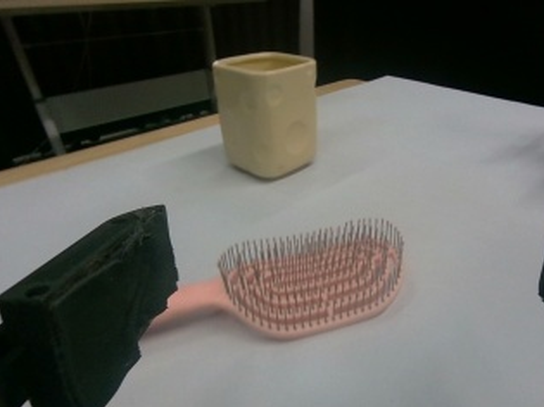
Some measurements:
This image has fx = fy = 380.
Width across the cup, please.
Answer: 97 mm
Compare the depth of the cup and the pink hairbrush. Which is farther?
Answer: the cup
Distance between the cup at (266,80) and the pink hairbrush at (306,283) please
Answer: 186 mm
